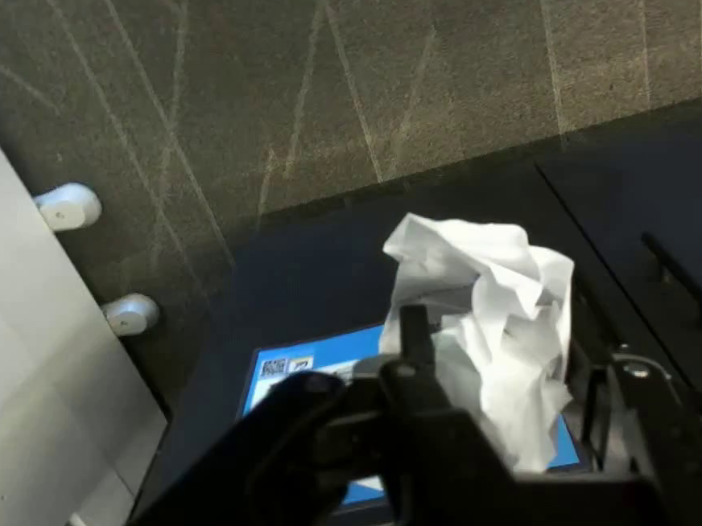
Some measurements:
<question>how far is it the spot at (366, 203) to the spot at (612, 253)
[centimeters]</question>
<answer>approx. 40.8 centimeters</answer>
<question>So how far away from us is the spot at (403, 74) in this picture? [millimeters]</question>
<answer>approx. 904 millimeters</answer>
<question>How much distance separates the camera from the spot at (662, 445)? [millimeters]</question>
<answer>approx. 92 millimeters</answer>
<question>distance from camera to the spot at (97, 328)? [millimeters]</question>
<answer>approx. 1062 millimeters</answer>
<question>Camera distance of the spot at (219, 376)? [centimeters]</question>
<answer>approx. 62.3 centimeters</answer>
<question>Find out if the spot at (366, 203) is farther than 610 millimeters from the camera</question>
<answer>yes</answer>
